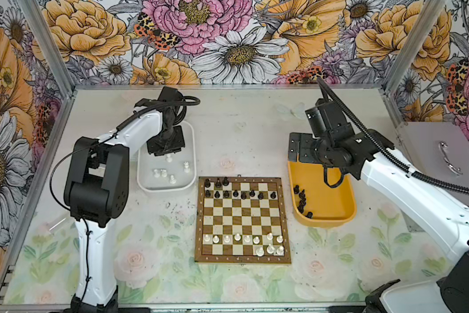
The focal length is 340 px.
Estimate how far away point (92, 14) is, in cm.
106.1
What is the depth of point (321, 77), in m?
1.28
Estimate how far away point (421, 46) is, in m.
1.11
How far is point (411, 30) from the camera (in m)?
1.11
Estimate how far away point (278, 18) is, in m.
1.08
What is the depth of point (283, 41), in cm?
114.4
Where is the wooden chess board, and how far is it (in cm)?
(229, 208), 92.0 cm
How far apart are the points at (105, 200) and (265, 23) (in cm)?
76.9
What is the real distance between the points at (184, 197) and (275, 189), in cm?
26.1
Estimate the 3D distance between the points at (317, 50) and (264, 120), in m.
0.31
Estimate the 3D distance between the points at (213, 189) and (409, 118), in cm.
74.7
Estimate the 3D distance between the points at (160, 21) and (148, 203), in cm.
56.6
